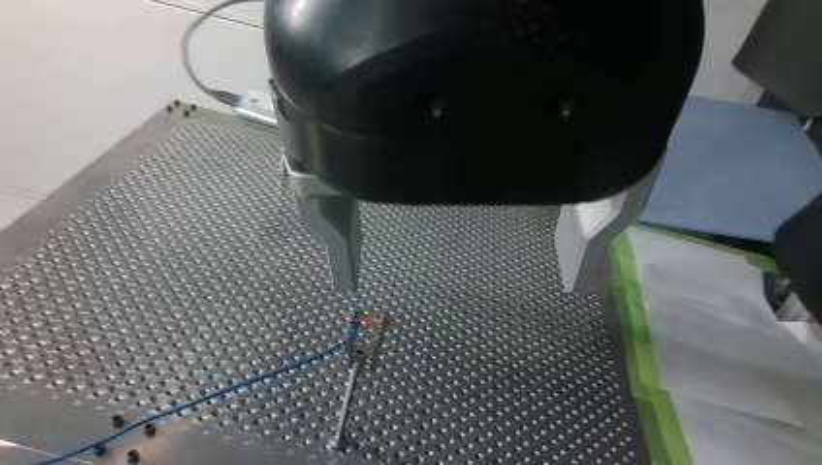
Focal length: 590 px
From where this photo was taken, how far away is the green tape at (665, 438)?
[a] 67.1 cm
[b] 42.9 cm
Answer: a
